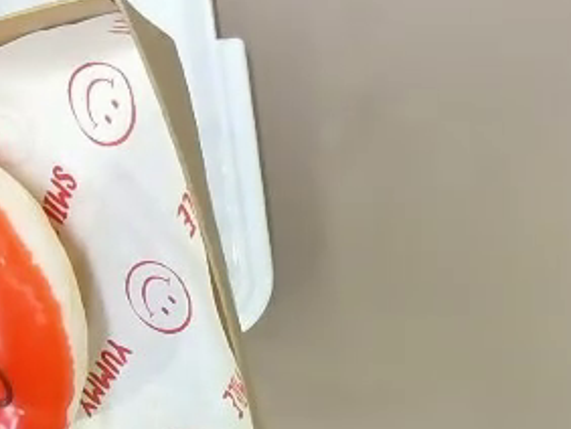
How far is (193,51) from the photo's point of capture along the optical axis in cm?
41.7

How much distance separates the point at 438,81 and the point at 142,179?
300mm

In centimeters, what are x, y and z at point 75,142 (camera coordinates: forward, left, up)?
(15.7, 4.6, 1.7)

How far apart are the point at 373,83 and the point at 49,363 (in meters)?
0.315

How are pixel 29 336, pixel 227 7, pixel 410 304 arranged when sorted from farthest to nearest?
1. pixel 410 304
2. pixel 227 7
3. pixel 29 336

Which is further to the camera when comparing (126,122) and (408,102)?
(408,102)

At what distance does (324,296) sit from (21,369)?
1.075ft

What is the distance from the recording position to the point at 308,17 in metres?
0.418

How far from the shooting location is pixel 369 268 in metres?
0.455

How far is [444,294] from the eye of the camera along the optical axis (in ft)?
1.490

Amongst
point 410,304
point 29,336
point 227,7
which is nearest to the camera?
point 29,336

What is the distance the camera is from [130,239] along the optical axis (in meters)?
0.162

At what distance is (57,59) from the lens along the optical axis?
15.1cm

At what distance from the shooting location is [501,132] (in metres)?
0.426

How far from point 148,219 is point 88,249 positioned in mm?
17

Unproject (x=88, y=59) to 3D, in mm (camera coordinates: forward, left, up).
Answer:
(150, 41, 34)

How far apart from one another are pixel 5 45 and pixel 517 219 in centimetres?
35.4

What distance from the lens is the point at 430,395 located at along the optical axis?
47.3cm

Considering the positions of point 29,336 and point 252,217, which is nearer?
point 29,336

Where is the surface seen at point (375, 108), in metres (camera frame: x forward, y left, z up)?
(0.429, -0.053, 0.063)

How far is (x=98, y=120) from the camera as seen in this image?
154 millimetres

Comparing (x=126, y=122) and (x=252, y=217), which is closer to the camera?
(x=126, y=122)

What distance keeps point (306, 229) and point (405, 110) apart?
3.73 inches
